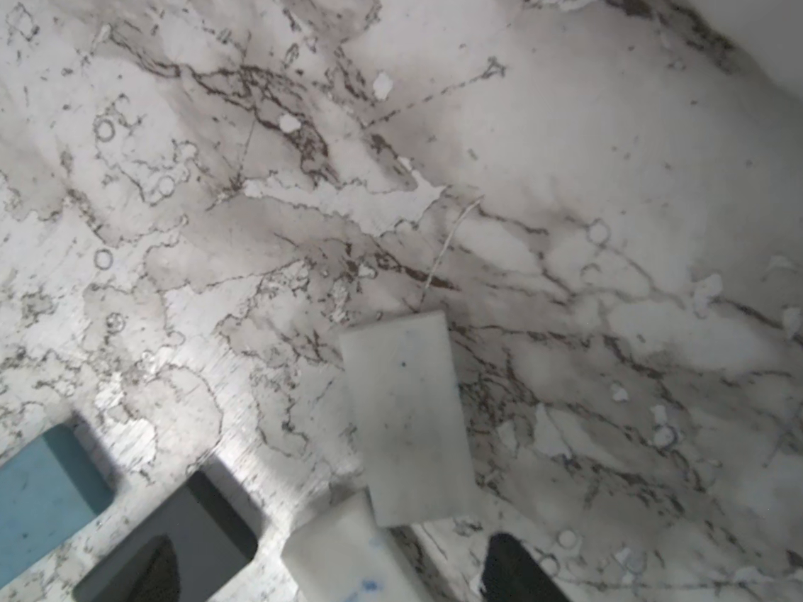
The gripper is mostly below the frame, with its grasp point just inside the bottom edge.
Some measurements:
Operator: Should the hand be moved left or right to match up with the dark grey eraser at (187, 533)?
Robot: For alignment with the dark grey eraser at (187, 533), the direction of travel is left.
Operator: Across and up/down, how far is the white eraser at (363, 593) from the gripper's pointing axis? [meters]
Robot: The alignment correction needed for the white eraser at (363, 593) in the end effector's frame is 0.007 meters right and 0.028 meters down.
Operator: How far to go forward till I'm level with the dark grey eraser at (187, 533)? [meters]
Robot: Along the gripper's pointing direction, the dark grey eraser at (187, 533) lies ahead of the fingertips by 0.022 meters.
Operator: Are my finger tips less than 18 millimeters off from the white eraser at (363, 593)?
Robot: No.
